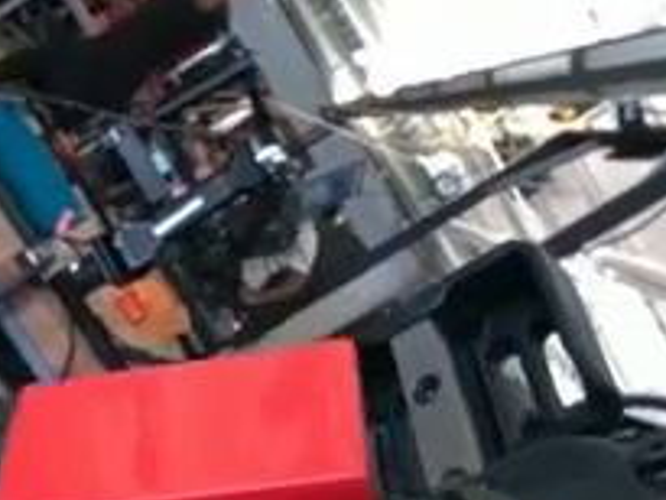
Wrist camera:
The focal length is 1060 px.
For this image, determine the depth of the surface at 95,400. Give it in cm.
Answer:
It's roughly 10.2 cm from the lens.
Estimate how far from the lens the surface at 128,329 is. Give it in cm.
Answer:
About 177.8 cm from the camera.
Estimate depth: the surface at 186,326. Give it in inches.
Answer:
That's 77.8 in.
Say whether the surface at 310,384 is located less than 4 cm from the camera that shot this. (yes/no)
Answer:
no
